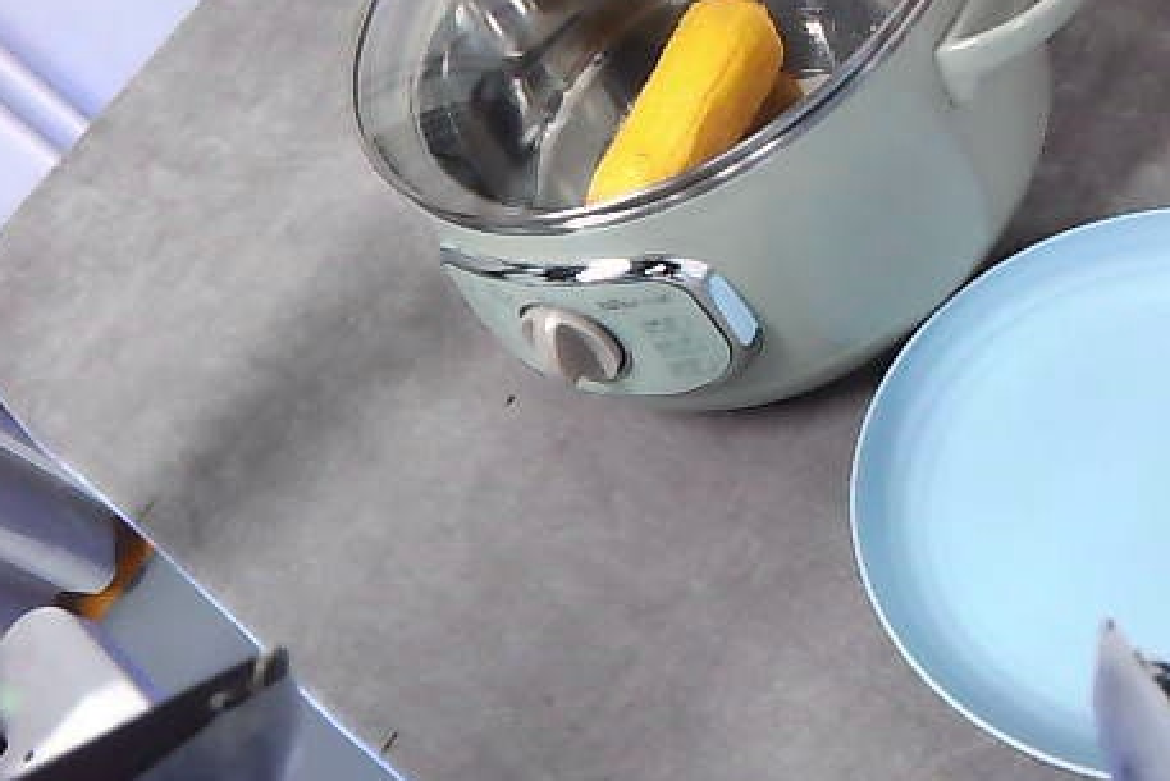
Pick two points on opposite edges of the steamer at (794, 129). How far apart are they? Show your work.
Physical size ≈ 25.2 cm
Edges: (359, 129), (1045, 129)
Size in pixels = 1045 − 359 = 686 px
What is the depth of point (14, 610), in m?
1.62
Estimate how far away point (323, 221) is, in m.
0.65
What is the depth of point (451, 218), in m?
0.39
